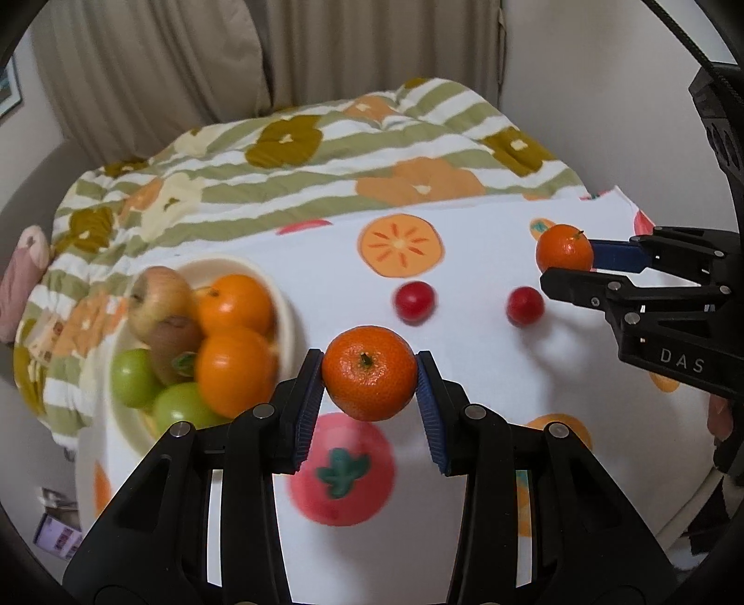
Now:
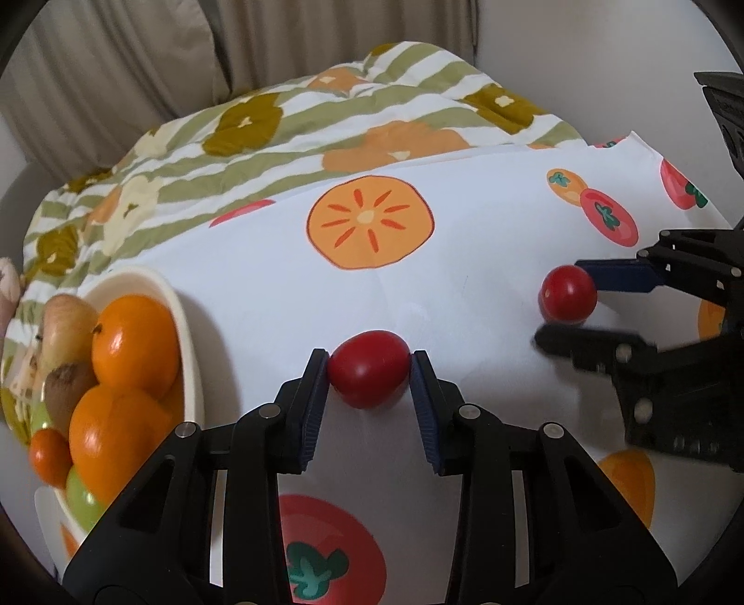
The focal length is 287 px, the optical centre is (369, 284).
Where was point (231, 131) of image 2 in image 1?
[272, 144]
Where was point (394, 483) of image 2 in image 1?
[405, 408]
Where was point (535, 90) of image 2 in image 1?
[551, 133]
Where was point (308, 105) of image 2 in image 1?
[345, 133]
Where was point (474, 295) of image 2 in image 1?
[464, 301]
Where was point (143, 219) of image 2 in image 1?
[185, 214]
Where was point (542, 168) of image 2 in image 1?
[527, 219]
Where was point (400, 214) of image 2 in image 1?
[421, 244]
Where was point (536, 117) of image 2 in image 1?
[544, 162]
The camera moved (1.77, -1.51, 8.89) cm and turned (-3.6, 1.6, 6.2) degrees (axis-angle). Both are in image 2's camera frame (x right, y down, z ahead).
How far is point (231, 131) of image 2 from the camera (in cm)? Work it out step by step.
In image 1: (272, 144)
Lens distortion: too large to triangulate
Depth ~ 63.5 cm
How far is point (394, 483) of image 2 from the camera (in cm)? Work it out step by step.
In image 1: (405, 408)
Lens distortion: too large to triangulate
Depth ~ 10.2 cm
